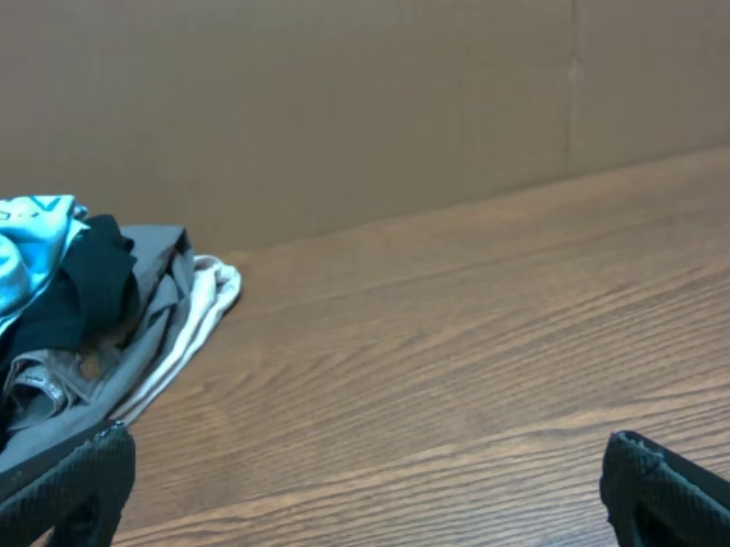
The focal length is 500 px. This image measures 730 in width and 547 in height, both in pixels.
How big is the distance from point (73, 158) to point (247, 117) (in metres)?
0.190

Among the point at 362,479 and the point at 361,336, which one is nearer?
the point at 362,479

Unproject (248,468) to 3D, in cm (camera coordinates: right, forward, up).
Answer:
(-7.4, 31.6, -12.5)

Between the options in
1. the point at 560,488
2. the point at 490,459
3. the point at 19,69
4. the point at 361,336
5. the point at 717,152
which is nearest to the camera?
the point at 560,488

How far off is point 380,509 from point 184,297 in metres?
0.269

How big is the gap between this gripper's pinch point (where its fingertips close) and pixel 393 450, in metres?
0.230

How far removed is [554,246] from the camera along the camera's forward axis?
0.504 meters

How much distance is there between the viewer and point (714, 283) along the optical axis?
16.01 inches

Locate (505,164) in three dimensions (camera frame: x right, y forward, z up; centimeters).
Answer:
(18.1, 63.4, 14.0)

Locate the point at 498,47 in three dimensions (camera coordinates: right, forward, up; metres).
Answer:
(0.153, 0.562, 0.259)

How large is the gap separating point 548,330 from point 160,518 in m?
0.301

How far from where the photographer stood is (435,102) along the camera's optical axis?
577 mm

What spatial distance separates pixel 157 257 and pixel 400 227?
28.7cm

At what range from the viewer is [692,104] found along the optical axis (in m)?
0.646

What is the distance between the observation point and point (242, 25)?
1.644ft

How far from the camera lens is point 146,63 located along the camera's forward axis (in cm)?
50.0

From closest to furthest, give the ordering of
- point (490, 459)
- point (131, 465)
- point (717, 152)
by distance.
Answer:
1. point (131, 465)
2. point (490, 459)
3. point (717, 152)

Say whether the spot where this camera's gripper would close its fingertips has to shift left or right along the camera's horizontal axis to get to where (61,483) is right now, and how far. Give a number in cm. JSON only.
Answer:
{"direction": "left", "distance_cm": 4.6}

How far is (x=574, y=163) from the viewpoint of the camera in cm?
65.3

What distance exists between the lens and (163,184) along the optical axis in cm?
56.3

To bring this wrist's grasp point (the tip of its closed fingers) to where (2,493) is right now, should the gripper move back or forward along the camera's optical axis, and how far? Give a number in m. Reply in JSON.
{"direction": "back", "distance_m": 0.030}

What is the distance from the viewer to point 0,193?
53.6 cm

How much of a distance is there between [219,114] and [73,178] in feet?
0.573

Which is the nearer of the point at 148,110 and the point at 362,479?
the point at 362,479

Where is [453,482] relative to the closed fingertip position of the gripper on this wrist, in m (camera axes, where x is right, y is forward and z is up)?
(0.051, 0.189, -0.087)

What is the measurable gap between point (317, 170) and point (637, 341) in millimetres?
385

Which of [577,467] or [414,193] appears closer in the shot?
[577,467]
